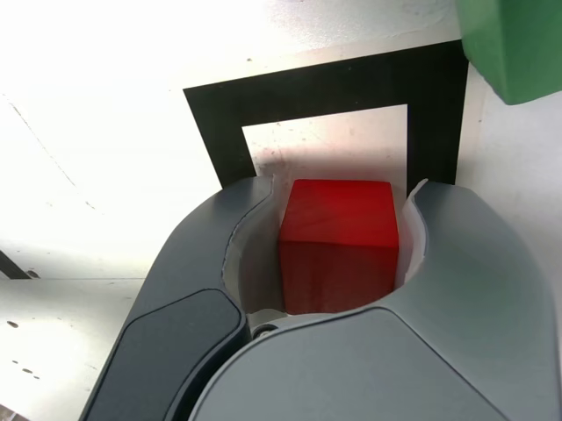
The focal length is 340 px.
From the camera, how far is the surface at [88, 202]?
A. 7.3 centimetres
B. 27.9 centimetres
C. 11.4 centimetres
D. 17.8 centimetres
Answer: D
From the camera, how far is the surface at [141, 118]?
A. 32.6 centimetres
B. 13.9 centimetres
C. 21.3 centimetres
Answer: B
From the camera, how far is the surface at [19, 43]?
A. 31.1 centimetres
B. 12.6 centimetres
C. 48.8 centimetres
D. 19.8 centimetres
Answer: B
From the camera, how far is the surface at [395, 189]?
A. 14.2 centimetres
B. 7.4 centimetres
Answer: A
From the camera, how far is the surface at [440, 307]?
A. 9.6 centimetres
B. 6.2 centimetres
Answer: B
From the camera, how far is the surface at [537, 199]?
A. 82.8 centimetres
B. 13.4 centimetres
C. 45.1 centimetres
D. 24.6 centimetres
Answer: B
